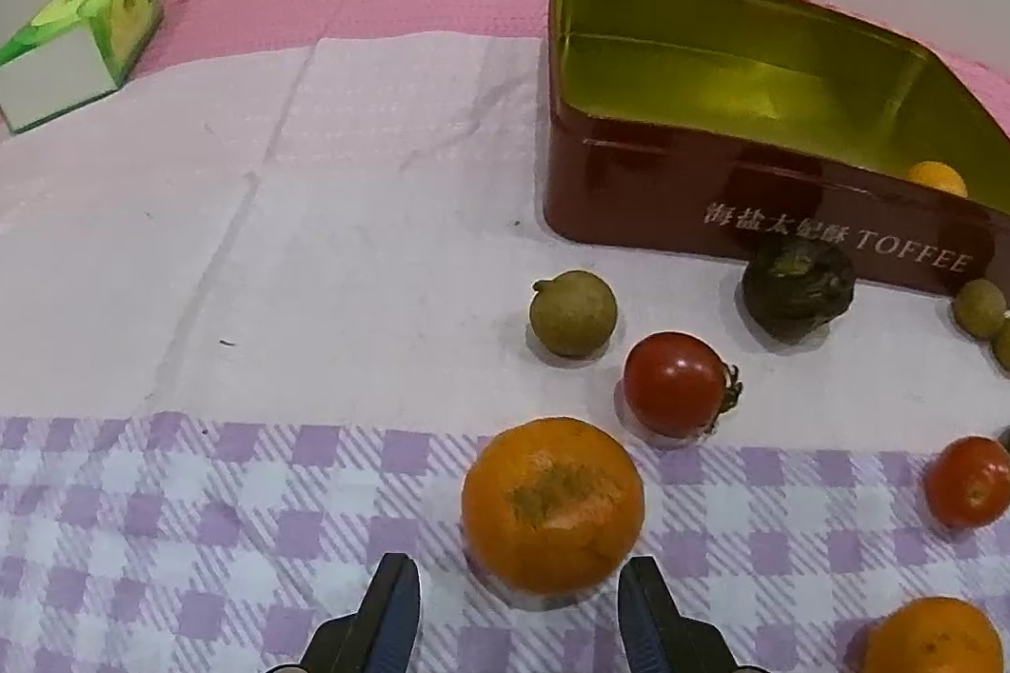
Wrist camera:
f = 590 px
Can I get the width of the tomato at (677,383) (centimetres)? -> My estimate is 3.1 centimetres.
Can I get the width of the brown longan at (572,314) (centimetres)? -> My estimate is 2.6 centimetres.
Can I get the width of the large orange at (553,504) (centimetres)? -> My estimate is 4.1 centimetres.
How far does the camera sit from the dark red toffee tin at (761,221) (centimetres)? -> Depth: 18.2 centimetres.
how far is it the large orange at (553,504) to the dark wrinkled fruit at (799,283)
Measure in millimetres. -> Close to 110 millimetres.
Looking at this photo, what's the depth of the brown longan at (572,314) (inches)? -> I'd estimate 6.3 inches.
